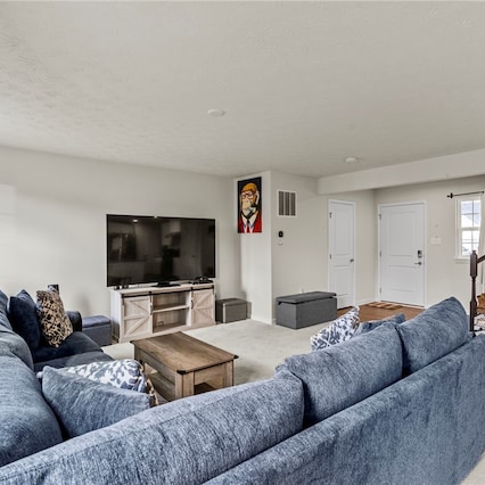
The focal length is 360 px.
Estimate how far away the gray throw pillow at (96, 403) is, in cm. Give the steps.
Endpoints: (40, 374), (152, 406)
Real size ≈ 33.6 cm
Apparent size = √((152 - 40)² + (406 - 374)²) = 116 px
Depth = focal length × real size / apparent size = 360 × 33.6 / 116 = 104.3 cm
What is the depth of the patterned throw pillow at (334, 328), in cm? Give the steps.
Endpoints: (311, 349), (359, 317)
Real size ≈ 35.9 cm
Apparent size = √((359 - 311)² + (349 - 317)²) = 58 px
Depth = focal length × real size / apparent size = 360 × 35.9 / 58 = 222.8 cm
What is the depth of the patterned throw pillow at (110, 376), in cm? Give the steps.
Endpoints: (62, 368), (158, 404)
Real size ≈ 37.4 cm
Apparent size = √((158 - 62)² + (404 - 368)²) = 103 px
Depth = focal length × real size / apparent size = 360 × 37.4 / 103 = 130.7 cm
